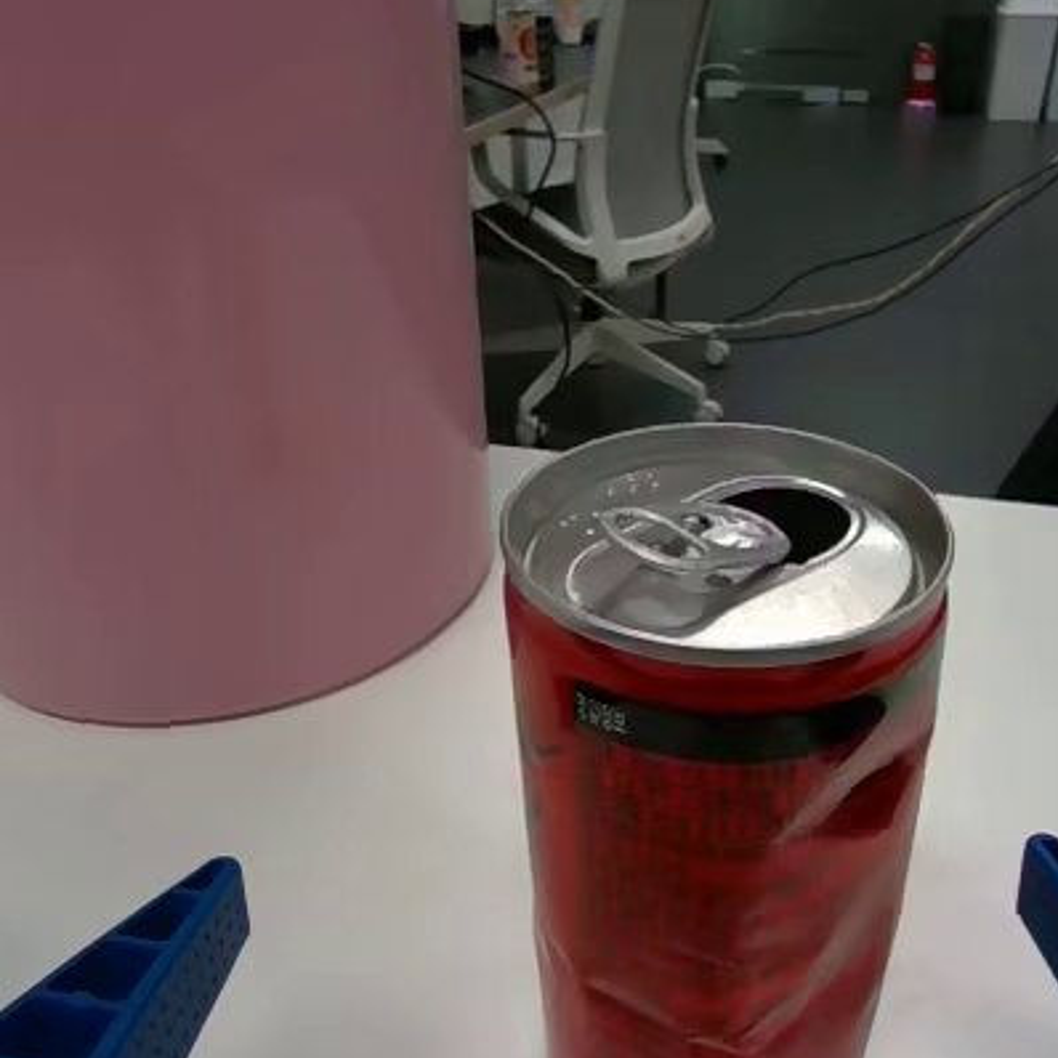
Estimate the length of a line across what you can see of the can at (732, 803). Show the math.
True size ≈ 4.9 cm
Endpoints: (526, 815), (921, 793)
Size in the image = √((921 − 526)² + (815 − 793)²) = 396 px
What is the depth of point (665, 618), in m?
0.108
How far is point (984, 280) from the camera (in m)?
3.345
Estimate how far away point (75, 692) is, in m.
0.242
